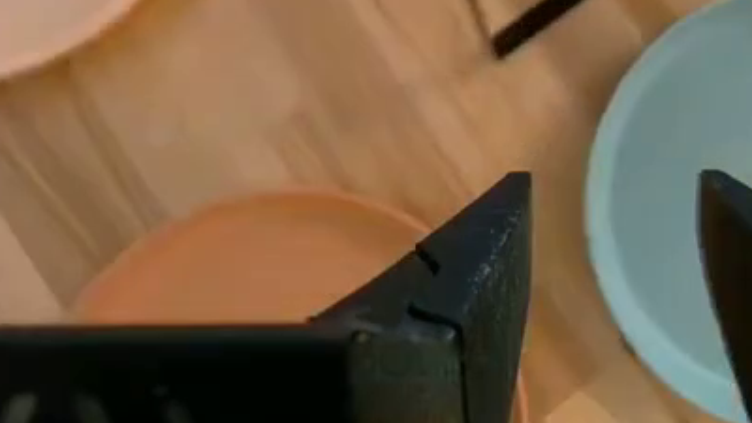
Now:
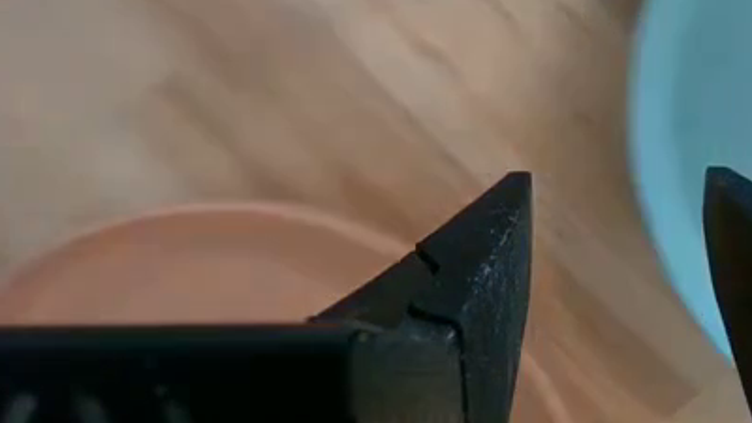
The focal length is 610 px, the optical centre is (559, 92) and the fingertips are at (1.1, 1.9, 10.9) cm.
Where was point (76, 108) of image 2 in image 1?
[233, 122]
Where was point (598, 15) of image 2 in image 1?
[574, 115]
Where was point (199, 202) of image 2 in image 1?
[300, 193]
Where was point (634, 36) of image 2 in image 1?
[598, 129]
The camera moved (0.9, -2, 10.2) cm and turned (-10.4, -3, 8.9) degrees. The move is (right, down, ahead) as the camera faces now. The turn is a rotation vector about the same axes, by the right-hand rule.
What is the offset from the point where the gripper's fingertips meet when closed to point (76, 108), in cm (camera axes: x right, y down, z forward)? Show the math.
Match in image 1: (233, 122)
Lens distortion: small
Without the rotation = (233, 122) rotated by (10.4, 3, -8.9) degrees = (273, 59)
Disparity in x = 273 - 76 = 197 px
Pixels from centre = 273 - 559 = -286 px
Depth = (focal length * move right - pixels from centre * move ahead) / disparity = (610 * 0.9 - (-286) * 10.2) / 197 = (549 - (-2917.2)) / 197 = 3466.2 / 197 = 17.6 cm
Right of the camera: about -14.1 cm
Down from the camera: about 0.5 cm
From the fingertips = (right, down, depth) - fingertips = (-14.1, 0.5, 17.6) - (1.1, 1.9, 10.9) = (-15.2, -1.4, 6.7) cm
Between the fingers? no
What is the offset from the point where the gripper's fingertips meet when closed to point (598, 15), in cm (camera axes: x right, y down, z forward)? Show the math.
Match in image 1: (574, 115)
Lens distortion: small, but the point shifts too little to triangulate reliably
Depth by eye: about 16.9 cm
Right of the camera = (x - centre x) * depth / focal length = (598 - 559) * 16.9 / 610 = 1.1 cm
Down from the camera = (y - centre y) * depth / focal length = (15 - 92) * 16.9 / 610 = -2.1 cm
From the fingertips = (right, down, depth) - fingertips = (1.1, -2.1, 16.9) - (1.1, 1.9, 10.9) = (0.0, -4.0, 6.0) cm
Between the fingers? no
